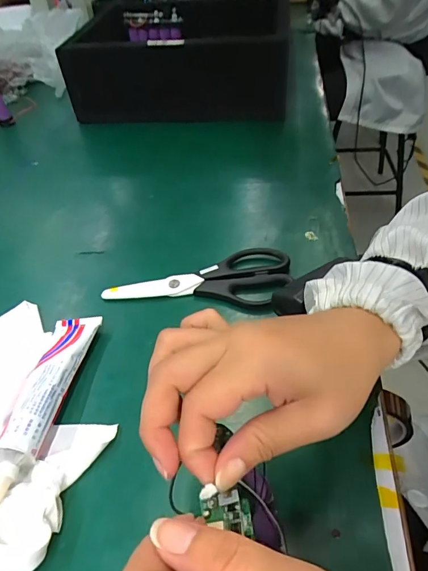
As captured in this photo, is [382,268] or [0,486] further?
[0,486]

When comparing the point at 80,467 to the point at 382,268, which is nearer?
the point at 382,268

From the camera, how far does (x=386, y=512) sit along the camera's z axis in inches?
10.22

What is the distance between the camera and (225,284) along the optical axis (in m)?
0.398

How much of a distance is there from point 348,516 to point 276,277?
0.211 m

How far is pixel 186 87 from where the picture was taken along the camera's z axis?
2.254ft

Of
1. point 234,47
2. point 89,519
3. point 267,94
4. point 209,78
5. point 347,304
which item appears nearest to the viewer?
point 347,304

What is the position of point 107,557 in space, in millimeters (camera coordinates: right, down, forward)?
(-68, 171, 253)

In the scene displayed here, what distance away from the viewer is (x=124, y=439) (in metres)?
0.306

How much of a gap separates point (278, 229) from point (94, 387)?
262mm

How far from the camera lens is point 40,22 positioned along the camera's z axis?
77.1 cm

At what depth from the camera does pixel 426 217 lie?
0.319 meters

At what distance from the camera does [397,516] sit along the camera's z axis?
258 millimetres

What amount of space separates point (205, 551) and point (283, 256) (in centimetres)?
31.4

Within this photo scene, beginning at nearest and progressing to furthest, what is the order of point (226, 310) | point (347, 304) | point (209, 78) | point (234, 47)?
point (347, 304)
point (226, 310)
point (234, 47)
point (209, 78)

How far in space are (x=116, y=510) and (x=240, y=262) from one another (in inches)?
10.07

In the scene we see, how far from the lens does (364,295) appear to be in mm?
228

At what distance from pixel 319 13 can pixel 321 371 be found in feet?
4.586

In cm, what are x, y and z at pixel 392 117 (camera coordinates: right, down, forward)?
(56.3, -53.1, 126.3)

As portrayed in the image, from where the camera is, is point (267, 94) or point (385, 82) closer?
point (267, 94)

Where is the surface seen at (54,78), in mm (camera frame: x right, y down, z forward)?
(-294, -384, 740)

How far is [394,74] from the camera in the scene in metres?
1.225

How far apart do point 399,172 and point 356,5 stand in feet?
1.869
